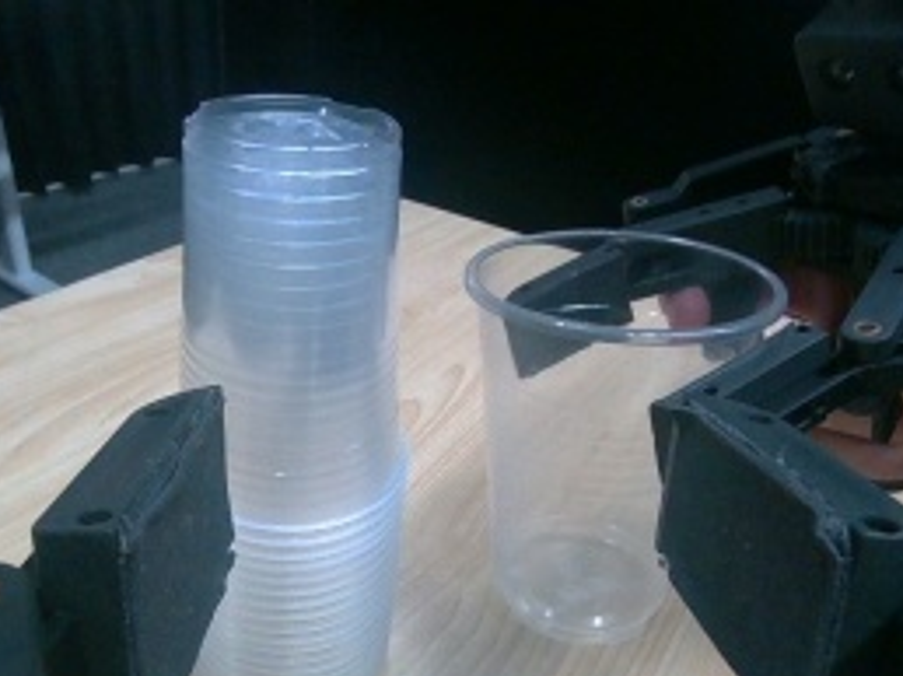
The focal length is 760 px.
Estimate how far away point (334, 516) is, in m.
0.202
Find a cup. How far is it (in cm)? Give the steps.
Position in the image: (617, 306)
Endpoints: (626, 232), (626, 639)
Apparent size = 639 - 232 = 407 px
True size ≈ 11.0 cm
Distance = focal length · true size / apparent size = 760 · 11.0 / 407 = 20.5 cm
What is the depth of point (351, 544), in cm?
21.0
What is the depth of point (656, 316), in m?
0.215
